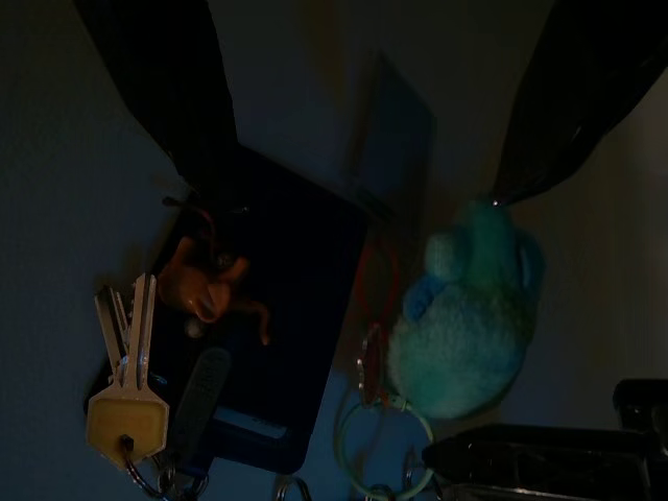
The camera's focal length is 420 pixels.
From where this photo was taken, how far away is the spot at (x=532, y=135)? 89 millimetres
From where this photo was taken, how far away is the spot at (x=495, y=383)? 137 millimetres
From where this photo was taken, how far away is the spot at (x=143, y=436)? 106 millimetres
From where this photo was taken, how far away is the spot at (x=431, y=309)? 140 millimetres
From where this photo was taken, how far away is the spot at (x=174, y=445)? 116 millimetres
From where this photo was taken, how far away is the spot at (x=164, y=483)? 114 millimetres
